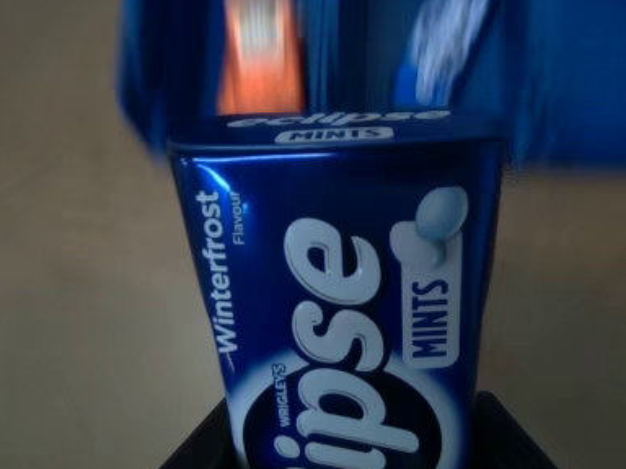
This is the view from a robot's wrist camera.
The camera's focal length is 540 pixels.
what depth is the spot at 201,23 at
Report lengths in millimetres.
Around 300 millimetres.

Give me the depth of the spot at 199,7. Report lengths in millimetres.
Somewhere near 299 millimetres.

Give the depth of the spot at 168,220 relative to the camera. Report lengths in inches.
About 13.0 inches.

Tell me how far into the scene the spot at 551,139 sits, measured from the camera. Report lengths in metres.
I'd say 0.276 metres.

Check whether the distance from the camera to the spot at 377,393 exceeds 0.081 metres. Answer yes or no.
No

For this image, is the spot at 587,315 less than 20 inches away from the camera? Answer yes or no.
Yes

